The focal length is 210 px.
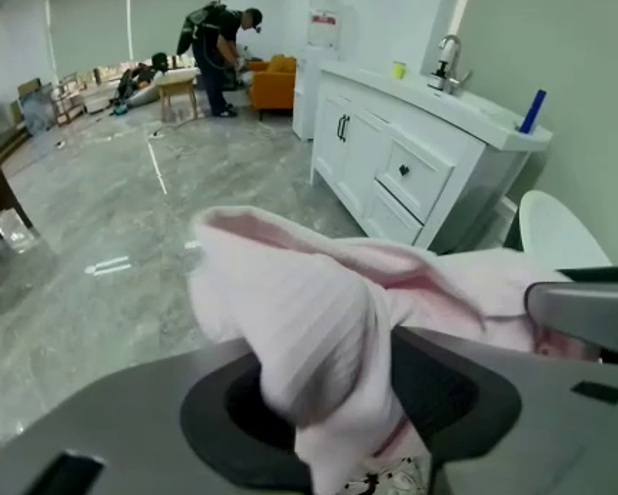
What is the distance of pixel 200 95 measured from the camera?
119.67 inches

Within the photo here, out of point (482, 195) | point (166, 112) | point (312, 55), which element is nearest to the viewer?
point (482, 195)

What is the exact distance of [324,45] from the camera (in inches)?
54.37

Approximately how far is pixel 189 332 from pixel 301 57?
210.0 cm

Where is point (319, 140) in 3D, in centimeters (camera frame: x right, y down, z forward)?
(4.5, -60.6, 114.6)

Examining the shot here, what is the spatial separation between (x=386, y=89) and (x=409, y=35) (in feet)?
2.550

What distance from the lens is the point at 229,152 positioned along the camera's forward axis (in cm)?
172.5

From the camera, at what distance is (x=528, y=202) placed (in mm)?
317

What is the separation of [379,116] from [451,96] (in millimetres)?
433

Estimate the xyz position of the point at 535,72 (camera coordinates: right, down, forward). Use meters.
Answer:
(0.919, -0.736, 0.412)

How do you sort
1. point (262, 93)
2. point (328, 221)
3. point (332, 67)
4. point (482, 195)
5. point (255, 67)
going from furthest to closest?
point (255, 67) > point (262, 93) > point (328, 221) > point (332, 67) > point (482, 195)

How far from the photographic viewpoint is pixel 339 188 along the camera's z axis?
3.560 ft

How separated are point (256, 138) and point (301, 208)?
3.686ft

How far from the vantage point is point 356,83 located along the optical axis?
0.690 metres

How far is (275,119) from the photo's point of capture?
2291mm

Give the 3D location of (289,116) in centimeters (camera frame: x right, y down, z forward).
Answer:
(-28.9, -158.7, 239.6)

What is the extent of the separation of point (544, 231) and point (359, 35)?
176.0 cm

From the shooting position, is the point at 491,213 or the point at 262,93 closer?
the point at 491,213

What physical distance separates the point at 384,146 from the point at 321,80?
1.962 feet

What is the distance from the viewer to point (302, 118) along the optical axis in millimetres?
1792

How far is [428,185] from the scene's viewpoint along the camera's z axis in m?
0.541

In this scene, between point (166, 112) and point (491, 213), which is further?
point (166, 112)
